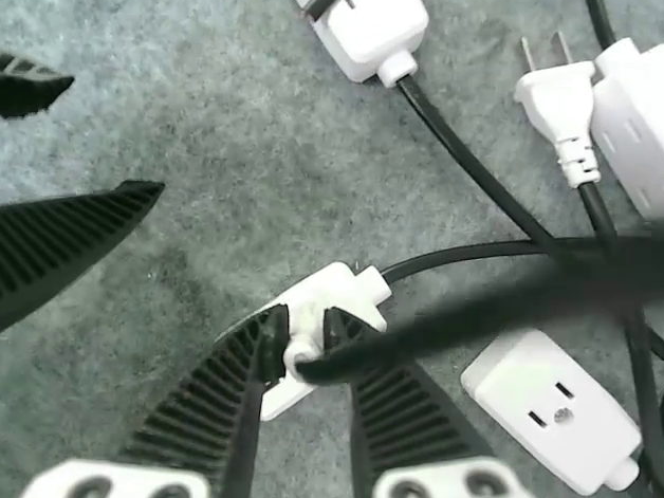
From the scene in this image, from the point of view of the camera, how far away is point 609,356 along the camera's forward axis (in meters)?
0.156

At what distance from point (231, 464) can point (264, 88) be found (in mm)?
118

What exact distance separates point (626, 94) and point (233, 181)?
0.122m

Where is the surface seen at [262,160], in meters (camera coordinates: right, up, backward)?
(-0.023, 0.029, -0.158)

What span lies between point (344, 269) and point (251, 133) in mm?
56

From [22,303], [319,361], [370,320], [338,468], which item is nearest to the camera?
[22,303]

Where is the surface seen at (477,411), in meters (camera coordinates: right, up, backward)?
(0.048, -0.054, -0.157)

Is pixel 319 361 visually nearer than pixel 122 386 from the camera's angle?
Yes

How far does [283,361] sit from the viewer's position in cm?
11.5

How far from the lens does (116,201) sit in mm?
122

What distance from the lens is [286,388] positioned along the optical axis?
143 millimetres

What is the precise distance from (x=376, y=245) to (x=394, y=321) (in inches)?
1.02

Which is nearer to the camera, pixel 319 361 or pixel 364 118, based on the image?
pixel 319 361

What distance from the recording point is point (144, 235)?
15.8 cm

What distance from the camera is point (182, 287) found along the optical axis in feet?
0.519

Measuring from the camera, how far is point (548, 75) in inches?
5.70

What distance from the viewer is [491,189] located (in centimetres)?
14.9

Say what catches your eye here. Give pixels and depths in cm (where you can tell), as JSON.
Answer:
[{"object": "black cord", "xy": [458, 257]}, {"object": "socket block", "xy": [548, 407], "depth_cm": 13.6}, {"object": "white plug", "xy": [332, 293], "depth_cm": 13.9}]
